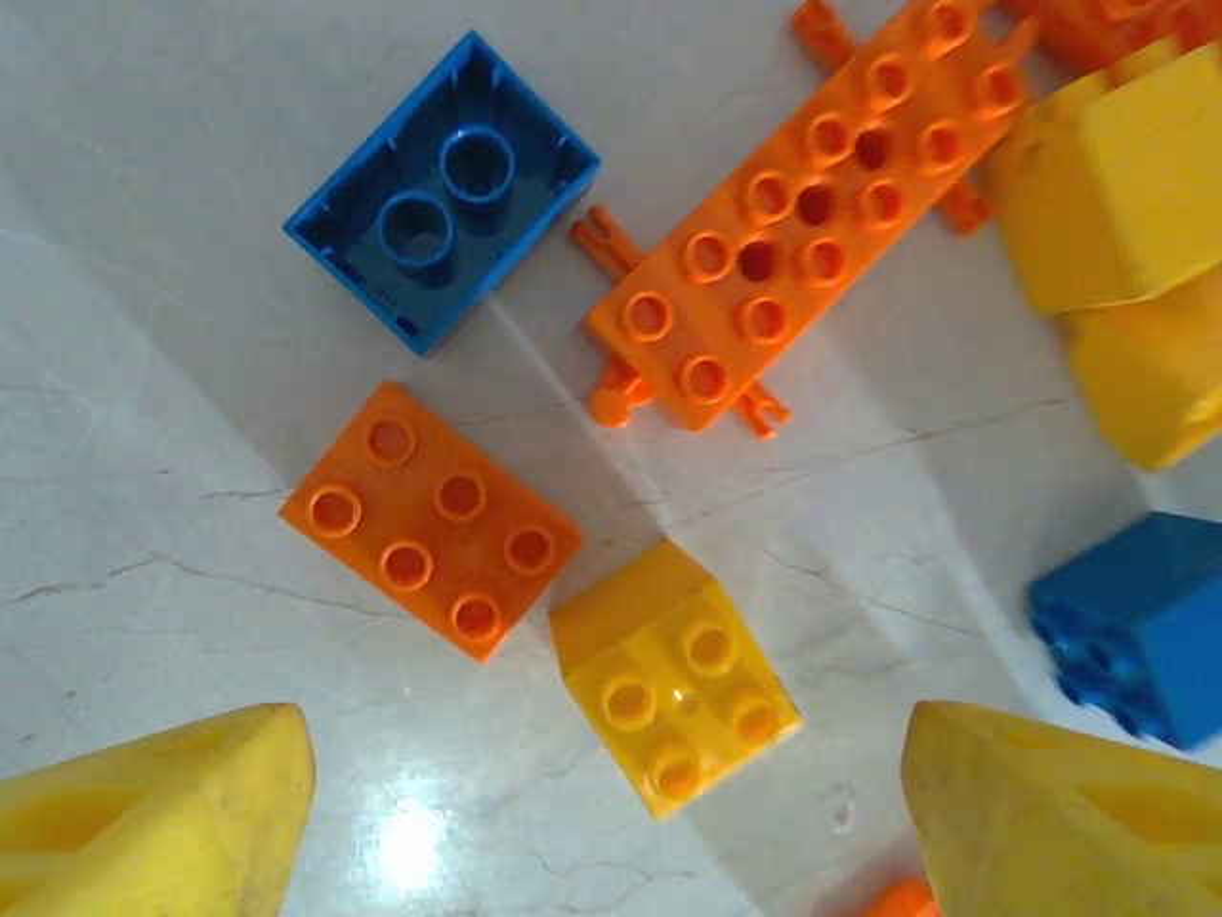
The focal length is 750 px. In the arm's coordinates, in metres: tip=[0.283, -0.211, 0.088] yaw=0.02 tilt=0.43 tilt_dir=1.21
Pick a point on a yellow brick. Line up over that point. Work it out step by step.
Yellow brick: pixel (663, 667)
Where the gripper would land: (569, 655)
Error right in the image ≈ 0.016 m
Error up in the image ≈ -0.001 m
Image right, in the arm's axes = (cos(yaw), sin(yaw)) = (cos(0.02), sin(0.02)) = (1.000, 0.020)
Image up, in the arm's axes = (-sin(yaw), cos(yaw)) = (-0.020, 1.000)
Move = error right × image right + error up × image up = 0.016 × (1.000, 0.020) + (-0.001) × (-0.020, 1.000) = (0.016, -0.001) m
Goal = tip + move = (0.283, -0.211) + (0.016, -0.001) = (0.299, -0.212) m
Length of the move = √(0.016² + (-0.001)²) = 0.016 m
Lined up to begin with (within 0.02 m)? 0.016 < 0.02, so yes
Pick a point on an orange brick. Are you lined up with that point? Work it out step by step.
Orange brick: pixel (401, 501)
Where the gripper would land: (569, 655)
Error right in the image ≈ -0.028 m
Error up in the image ≈ 0.026 m
Image right, in the arm's axes = (cos(yaw), sin(yaw)) = (cos(0.02), sin(0.02)) = (1.000, 0.020)
Image up, in the arm's axes = (-sin(yaw), cos(yaw)) = (-0.020, 1.000)
Move = error right × image right + error up × image up = -0.028 × (1.000, 0.020) + 0.026 × (-0.020, 1.000) = (-0.029, 0.025) m
Goal = tip + move = (0.283, -0.211) + (-0.029, 0.025) = (0.254, -0.186) m
Length of the move = √((-0.029)² + 0.025²) = 0.038 m
Lined up (within 0.02 m)? 0.038 ≥ 0.02, so no
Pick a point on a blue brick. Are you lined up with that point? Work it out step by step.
Blue brick: pixel (472, 167)
Where the gripper would land: (569, 655)
Error right in the image ≈ -0.014 m
Error up in the image ≈ 0.087 m
Image right, in the arm's axes = (cos(yaw), sin(yaw)) = (cos(0.02), sin(0.02)) = (1.000, 0.020)
Image up, in the arm's axes = (-sin(yaw), cos(yaw)) = (-0.020, 1.000)
Move = error right × image right + error up × image up = -0.014 × (1.000, 0.020) + 0.087 × (-0.020, 1.000) = (-0.016, 0.087) m
Goal = tip + move = (0.283, -0.211) + (-0.016, 0.087) = (0.267, -0.124) m
Length of the move = √((-0.016)² + 0.087²) = 0.088 m
Lined up (within 0.02 m)? 0.088 ≥ 0.02, so no
